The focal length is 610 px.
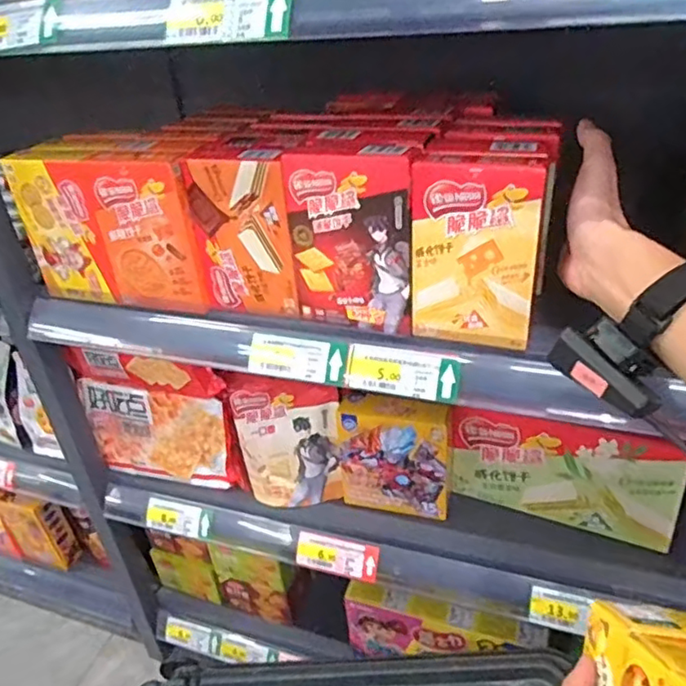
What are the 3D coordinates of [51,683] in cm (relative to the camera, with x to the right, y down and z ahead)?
(-49.1, 57.2, 102.2)

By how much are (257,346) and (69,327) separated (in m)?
0.23

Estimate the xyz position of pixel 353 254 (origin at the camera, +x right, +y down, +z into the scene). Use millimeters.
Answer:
(8, -74, 505)

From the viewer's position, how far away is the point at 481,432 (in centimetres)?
67.0

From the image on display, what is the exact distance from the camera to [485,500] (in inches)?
28.20

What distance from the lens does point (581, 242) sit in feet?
1.44

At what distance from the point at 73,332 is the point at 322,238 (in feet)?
1.06

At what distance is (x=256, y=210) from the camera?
1.709ft

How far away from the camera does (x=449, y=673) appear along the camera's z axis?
55.8 cm

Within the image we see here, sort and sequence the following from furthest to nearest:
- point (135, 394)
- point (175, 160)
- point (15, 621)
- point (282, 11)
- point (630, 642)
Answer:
point (15, 621)
point (135, 394)
point (175, 160)
point (282, 11)
point (630, 642)

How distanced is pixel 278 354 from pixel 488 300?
0.643 ft

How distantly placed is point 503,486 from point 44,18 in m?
0.62

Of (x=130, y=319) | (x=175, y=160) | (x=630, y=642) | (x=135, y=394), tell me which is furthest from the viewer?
(x=135, y=394)

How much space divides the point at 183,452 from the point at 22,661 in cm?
61.6

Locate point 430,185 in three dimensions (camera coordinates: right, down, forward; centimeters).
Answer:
(6.6, -11.8, 45.8)

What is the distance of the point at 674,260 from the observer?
39.1 centimetres

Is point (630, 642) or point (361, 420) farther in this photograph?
point (361, 420)

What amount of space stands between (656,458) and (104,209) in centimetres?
57.3

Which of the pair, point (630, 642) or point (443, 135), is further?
point (443, 135)

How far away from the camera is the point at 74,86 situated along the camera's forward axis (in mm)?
985

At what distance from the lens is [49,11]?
0.47 metres

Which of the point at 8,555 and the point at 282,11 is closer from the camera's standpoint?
the point at 282,11

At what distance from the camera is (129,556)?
3.151 feet
